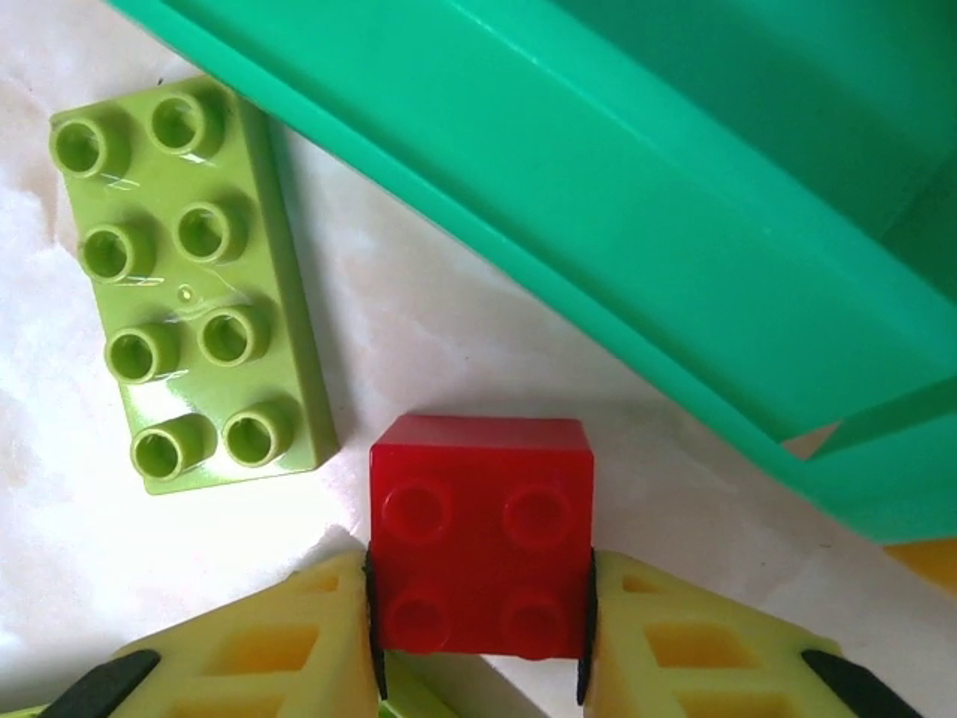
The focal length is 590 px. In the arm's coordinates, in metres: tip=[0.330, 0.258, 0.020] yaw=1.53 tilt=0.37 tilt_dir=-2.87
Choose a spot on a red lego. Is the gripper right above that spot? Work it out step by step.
Red lego: pixel (480, 500)
Where the gripper would land: (482, 587)
Error right in the picture ≈ 0.001 m
Error up in the picture ≈ 0.018 m
Picture right, in the arm's axes = (cos(yaw), sin(yaw)) = (cos(1.53), sin(1.53)) = (0.041, 0.999)
Picture up, in the arm's axes = (-sin(yaw), cos(yaw)) = (-0.999, 0.041)
Move = error right · picture right + error up · picture up = 0.001 · (0.041, 0.999) + 0.018 · (-0.999, 0.041) = (-0.018, 0.002) m
Target = tip + move = (0.330, 0.258) + (-0.018, 0.002) = (0.312, 0.260) m
Distance to move = √((-0.018)² + 0.002²) = 0.018 m
Lined up (within 0.02 m)? 0.018 < 0.02, so yes
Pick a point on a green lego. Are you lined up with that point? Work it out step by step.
Green lego: pixel (187, 255)
Where the gripper would land: (482, 587)
Error right in the picture ≈ -0.043 m
Error up in the picture ≈ 0.053 m
Picture right, in the arm's axes = (cos(yaw), sin(yaw)) = (cos(1.53), sin(1.53)) = (0.041, 0.999)
Picture up, in the arm's axes = (-sin(yaw), cos(yaw)) = (-0.999, 0.041)
Move = error right · picture right + error up · picture up = -0.043 · (0.041, 0.999) + 0.053 · (-0.999, 0.041) = (-0.055, -0.041) m
Target = tip + move = (0.330, 0.258) + (-0.055, -0.041) = (0.275, 0.217) m
Distance to move = √((-0.055)² + (-0.041)²) = 0.069 m
Lined up (within 0.02 m)? 0.069 ≥ 0.02, so no
